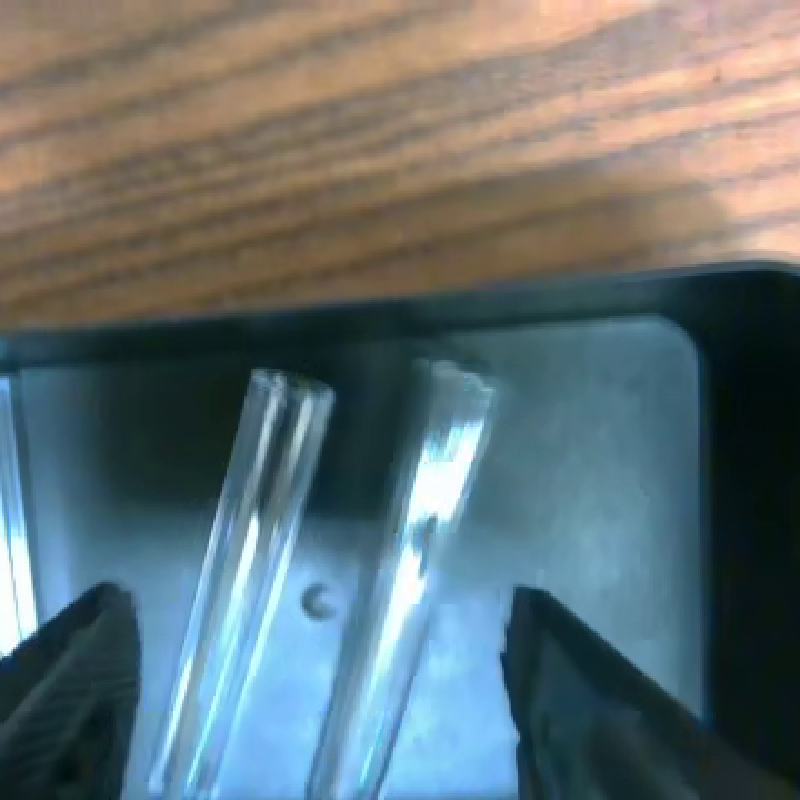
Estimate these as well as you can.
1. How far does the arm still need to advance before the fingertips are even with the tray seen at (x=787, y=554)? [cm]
3.2
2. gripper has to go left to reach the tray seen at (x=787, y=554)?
no
